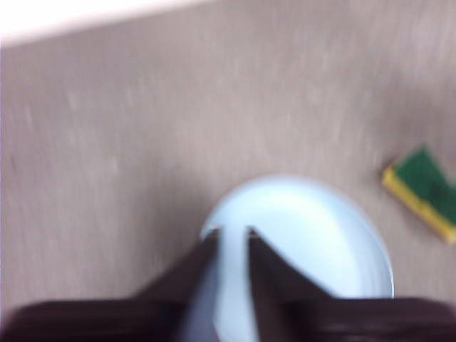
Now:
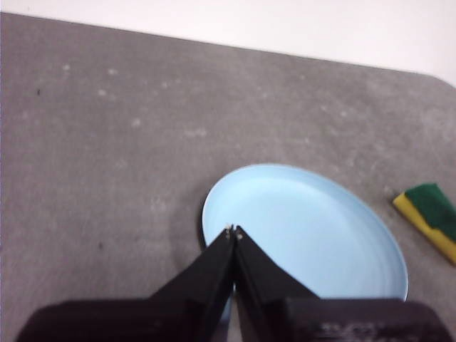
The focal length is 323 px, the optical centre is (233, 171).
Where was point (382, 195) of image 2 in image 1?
[370, 171]
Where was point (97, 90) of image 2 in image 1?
[65, 133]
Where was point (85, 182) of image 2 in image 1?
[83, 257]
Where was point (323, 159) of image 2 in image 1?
[307, 142]
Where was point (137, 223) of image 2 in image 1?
hidden
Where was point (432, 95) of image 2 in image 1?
out of view
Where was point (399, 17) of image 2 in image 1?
out of view
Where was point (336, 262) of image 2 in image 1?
[325, 275]
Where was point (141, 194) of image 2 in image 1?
[135, 254]
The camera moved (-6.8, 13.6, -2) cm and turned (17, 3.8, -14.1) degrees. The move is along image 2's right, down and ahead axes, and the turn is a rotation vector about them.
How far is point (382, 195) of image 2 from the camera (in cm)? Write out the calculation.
Match in image 1: (370, 171)
Lens distortion: small
Without the rotation = (370, 171) rotated by (-17, -3.8, 14.1) degrees = (337, 300)
Disparity in y = 300 - 195 = 105 px
Pixels from centre = 300 - 171 = 129 px
Depth = (focal length * move down - pixels from centre * move ahead) / disparity = (323 * 13.6 - 129 * (-2)) / 105 = (4392.8 - (-258)) / 105 = 4650.8 / 105 = 44.3 cm
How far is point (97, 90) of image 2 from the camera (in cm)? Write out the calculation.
Match in image 1: (65, 133)
Lens distortion: small
Without the rotation = (65, 133) rotated by (-17, -3.8, 14.1) degrees = (42, 185)
Disparity in y = 185 - 90 = 95 px
Pixels from centre = 185 - 171 = 14 px
Depth = (focal length * move down - pixels from centre * move ahead) / disparity = (323 * 13.6 - 14 * (-2)) / 95 = (4392.8 - (-28)) / 95 = 4420.8 / 95 = 46.5 cm
